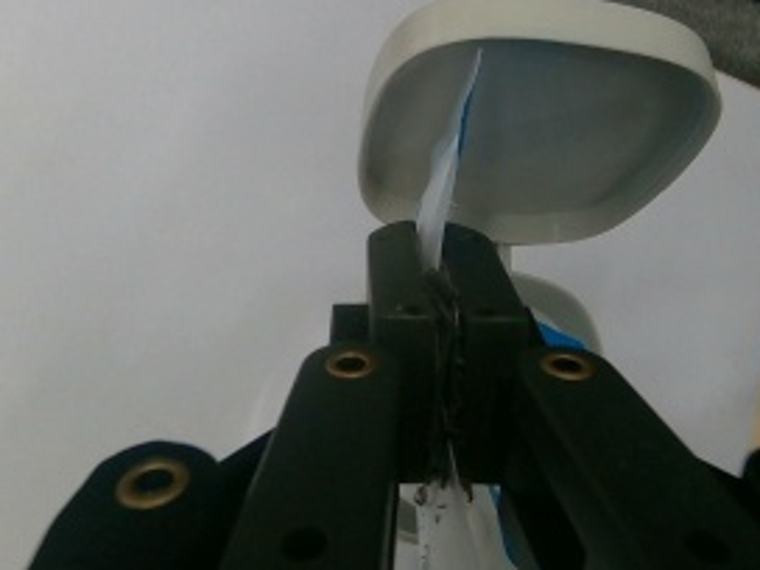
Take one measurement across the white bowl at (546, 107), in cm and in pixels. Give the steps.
Actual size ≈ 7.3 cm
Edge pixels: (364, 101), (709, 139)
Apparent size = √((709 - 364)² + (139 - 101)²) = 347 px
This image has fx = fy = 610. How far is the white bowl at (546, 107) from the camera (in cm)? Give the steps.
Distance = focal length × actual size / apparent size = 610 × 7.3 / 347 = 12.8 cm
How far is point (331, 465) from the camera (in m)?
0.062
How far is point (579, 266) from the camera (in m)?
0.298
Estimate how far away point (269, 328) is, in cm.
26.7
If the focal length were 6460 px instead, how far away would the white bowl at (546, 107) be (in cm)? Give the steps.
Distance = focal length × actual size / apparent size = 6460 × 7.3 / 347 = 135.9 cm
